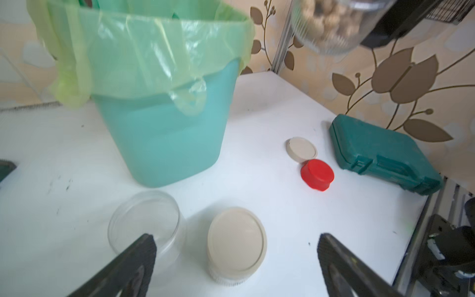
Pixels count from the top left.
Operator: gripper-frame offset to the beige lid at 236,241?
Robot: left by 1 millimeter, down by 109 millimeters, forward by 77 millimeters
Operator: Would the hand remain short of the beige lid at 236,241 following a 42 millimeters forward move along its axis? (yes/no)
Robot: yes
